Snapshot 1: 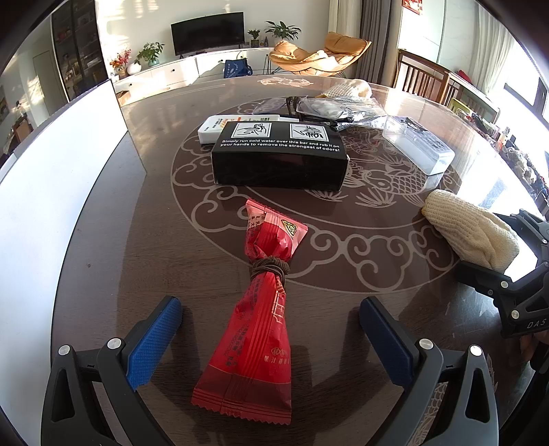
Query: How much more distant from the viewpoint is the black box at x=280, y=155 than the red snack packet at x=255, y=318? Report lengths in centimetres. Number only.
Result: 6.2
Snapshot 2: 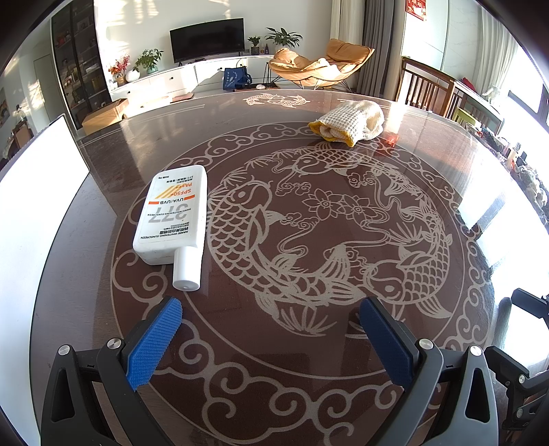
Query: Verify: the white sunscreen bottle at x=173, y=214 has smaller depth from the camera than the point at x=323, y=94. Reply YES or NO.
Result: YES
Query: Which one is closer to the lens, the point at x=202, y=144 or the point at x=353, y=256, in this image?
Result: point at x=353, y=256
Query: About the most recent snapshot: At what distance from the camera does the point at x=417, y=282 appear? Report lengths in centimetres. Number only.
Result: 11.9
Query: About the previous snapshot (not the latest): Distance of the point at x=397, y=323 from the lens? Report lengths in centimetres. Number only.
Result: 7.8
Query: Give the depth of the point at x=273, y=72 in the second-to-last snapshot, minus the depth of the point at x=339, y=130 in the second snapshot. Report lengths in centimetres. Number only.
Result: 171.1
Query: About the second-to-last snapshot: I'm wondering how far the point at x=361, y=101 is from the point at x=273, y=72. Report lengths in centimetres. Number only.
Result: 241.0
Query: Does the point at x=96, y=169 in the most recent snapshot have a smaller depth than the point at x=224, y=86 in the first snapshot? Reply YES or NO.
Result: YES
